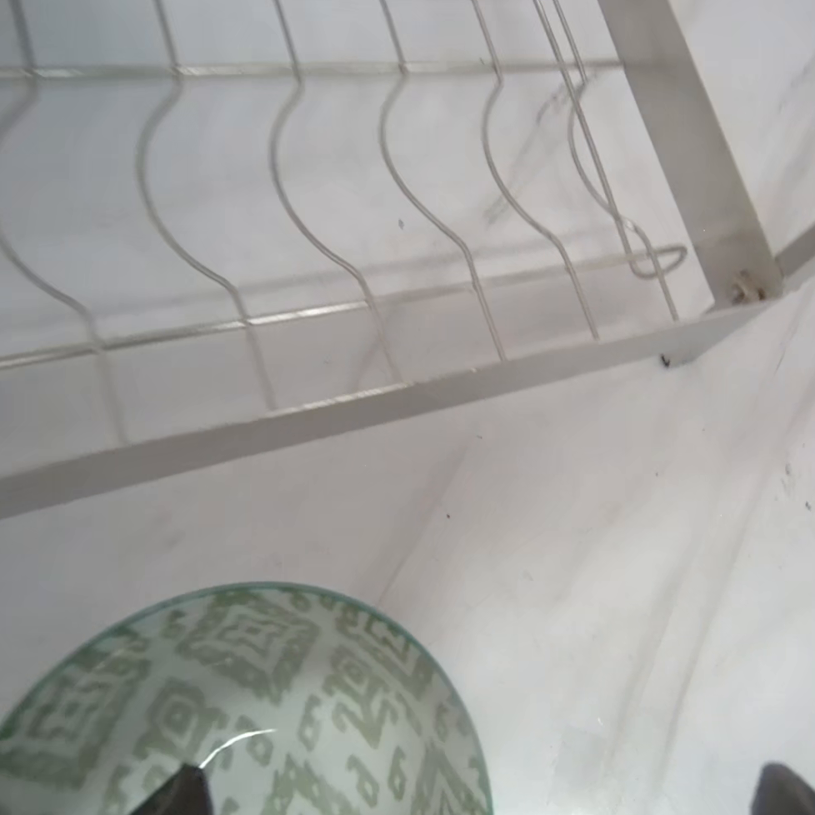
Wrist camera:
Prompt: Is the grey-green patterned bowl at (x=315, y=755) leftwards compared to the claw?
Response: Yep

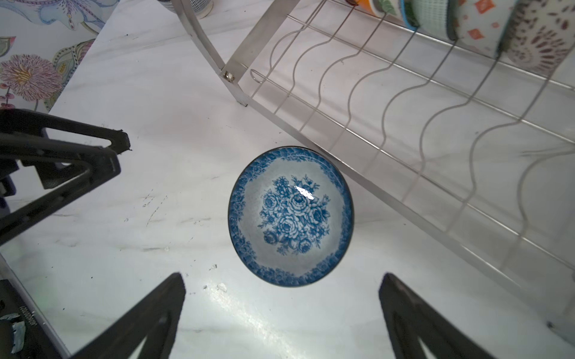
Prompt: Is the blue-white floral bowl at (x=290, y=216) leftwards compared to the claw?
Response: Nope

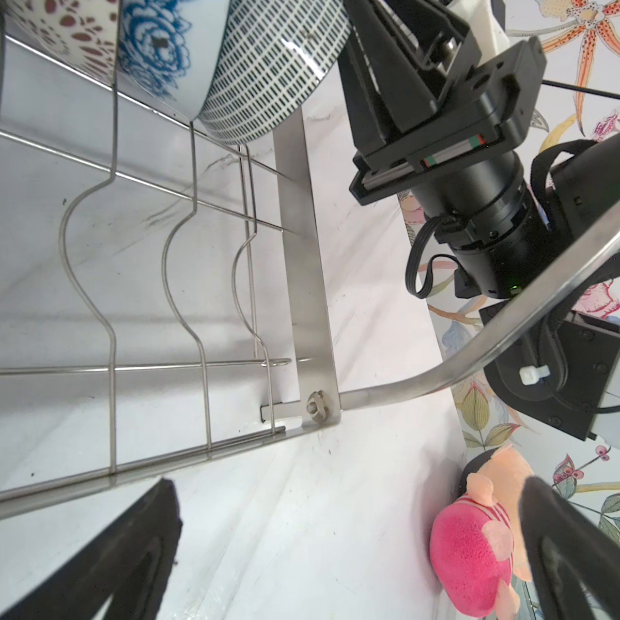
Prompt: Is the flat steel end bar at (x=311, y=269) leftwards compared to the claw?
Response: Yep

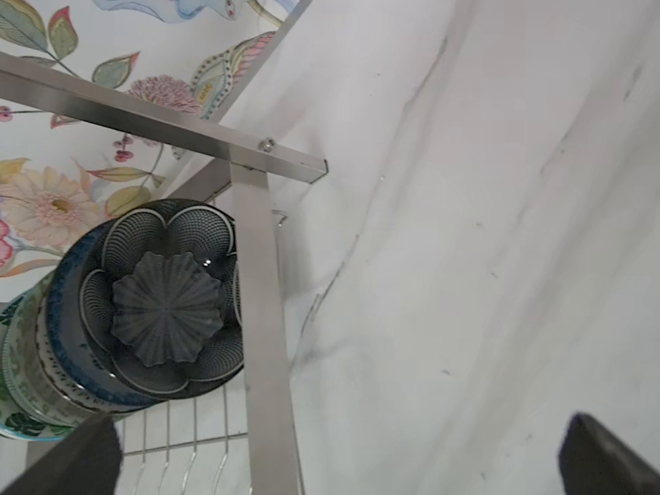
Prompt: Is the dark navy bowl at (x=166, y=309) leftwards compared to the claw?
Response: Yep

